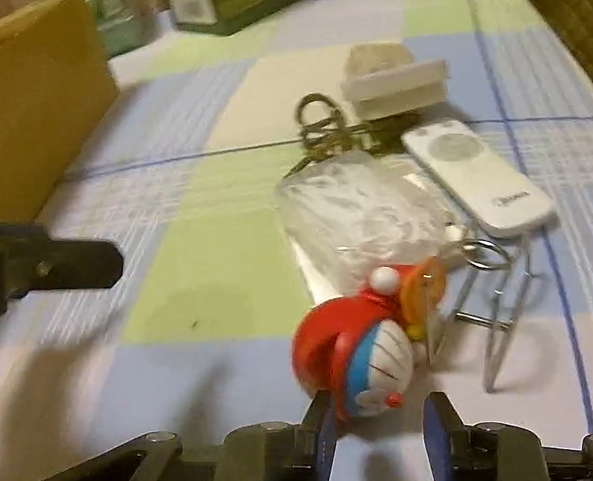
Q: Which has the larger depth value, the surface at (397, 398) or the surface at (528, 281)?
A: surface at (528, 281)
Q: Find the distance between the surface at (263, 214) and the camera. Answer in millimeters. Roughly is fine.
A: 316
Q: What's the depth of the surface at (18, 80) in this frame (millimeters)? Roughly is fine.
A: 368
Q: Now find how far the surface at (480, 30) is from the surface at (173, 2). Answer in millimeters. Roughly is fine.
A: 391
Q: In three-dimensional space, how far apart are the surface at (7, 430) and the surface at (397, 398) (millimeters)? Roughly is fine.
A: 210
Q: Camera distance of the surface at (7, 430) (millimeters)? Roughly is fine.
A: 236
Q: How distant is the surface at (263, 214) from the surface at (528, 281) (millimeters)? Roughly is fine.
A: 160
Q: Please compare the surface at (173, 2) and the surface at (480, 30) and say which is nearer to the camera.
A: surface at (480, 30)
